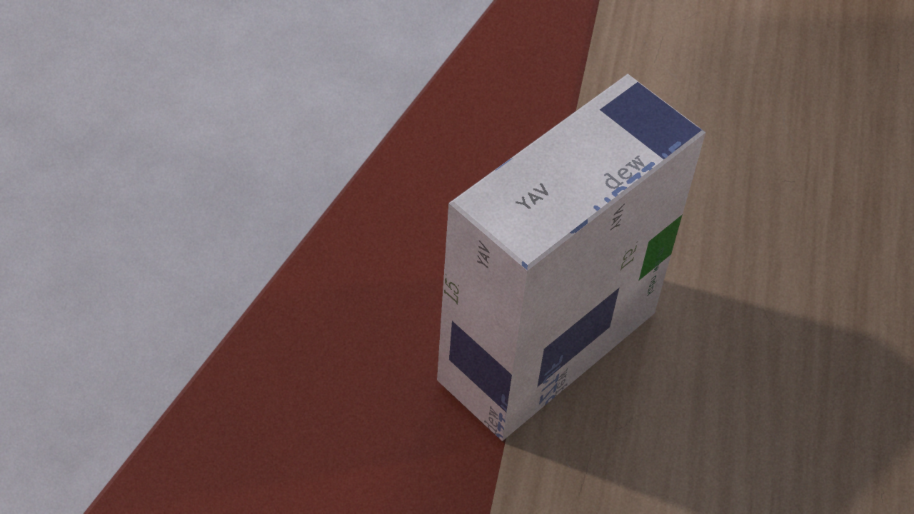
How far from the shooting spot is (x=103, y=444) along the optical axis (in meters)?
1.203

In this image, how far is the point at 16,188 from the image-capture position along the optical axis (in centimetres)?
135.5

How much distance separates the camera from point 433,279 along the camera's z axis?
1.441ft

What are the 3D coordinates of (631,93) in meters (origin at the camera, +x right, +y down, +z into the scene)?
(0.045, -0.042, 0.371)

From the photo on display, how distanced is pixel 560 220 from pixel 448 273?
3.8 centimetres

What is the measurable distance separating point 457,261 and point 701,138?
0.228 feet

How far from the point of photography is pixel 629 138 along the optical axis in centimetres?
36.2

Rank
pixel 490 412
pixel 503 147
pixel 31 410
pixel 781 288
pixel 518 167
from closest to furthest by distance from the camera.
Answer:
pixel 518 167
pixel 490 412
pixel 781 288
pixel 503 147
pixel 31 410

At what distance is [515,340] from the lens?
363mm

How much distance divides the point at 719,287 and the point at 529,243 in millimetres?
118

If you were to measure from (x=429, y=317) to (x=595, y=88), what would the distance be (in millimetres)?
108

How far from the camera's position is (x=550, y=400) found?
41.4 cm

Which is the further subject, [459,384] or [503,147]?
[503,147]

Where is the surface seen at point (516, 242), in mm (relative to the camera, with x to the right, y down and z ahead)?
(14, -3, 341)

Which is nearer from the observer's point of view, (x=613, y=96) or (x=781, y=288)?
(x=613, y=96)

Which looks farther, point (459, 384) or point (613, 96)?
point (459, 384)

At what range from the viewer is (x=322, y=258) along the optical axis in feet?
1.450

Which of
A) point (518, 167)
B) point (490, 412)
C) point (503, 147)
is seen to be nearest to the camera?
point (518, 167)

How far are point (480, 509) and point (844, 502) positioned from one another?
10.1 cm

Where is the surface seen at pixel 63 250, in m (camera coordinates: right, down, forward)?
(-0.359, -0.006, 1.316)

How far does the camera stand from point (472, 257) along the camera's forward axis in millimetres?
355

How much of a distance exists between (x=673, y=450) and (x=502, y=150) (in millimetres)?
119

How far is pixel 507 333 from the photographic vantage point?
1.195 ft
